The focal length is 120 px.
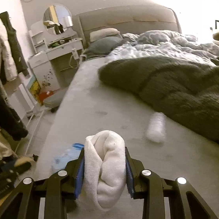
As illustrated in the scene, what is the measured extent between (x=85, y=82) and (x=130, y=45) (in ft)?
2.40

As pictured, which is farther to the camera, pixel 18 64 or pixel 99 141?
pixel 18 64

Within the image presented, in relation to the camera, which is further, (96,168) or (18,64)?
(18,64)

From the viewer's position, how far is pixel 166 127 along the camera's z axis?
229 mm

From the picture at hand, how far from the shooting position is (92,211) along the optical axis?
0.411 feet

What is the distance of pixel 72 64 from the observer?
1.55 meters

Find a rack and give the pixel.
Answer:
(29, 130)

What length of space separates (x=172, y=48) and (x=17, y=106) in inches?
64.16

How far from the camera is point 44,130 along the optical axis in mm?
1013

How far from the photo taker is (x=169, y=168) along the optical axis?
16.0cm

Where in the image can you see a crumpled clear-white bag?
[156, 127]

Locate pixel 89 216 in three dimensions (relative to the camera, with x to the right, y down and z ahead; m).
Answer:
(-0.027, 0.152, 0.120)

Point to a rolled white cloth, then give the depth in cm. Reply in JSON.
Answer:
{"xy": [105, 169], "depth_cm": 8.5}

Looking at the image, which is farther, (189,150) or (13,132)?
(13,132)

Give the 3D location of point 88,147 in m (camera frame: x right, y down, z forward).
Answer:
(-0.018, 0.034, 0.100)

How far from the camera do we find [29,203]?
0.04 m

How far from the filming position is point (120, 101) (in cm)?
34.7

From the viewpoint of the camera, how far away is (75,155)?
178 millimetres

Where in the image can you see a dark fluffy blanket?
[202, 92]

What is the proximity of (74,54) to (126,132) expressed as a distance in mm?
1399

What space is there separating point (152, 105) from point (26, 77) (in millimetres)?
1119
